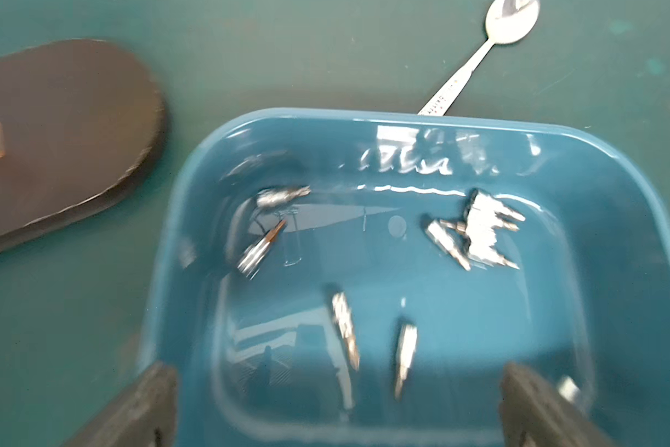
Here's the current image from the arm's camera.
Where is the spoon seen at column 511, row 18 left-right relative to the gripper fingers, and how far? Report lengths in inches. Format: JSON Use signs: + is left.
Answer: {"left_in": -5.4}
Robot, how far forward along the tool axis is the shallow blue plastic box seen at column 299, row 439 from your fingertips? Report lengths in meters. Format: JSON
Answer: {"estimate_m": 0.052}
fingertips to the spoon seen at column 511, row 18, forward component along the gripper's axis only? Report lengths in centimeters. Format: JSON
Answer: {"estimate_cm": 25.6}
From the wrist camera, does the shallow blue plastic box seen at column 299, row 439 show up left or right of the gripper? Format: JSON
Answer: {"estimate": "left"}
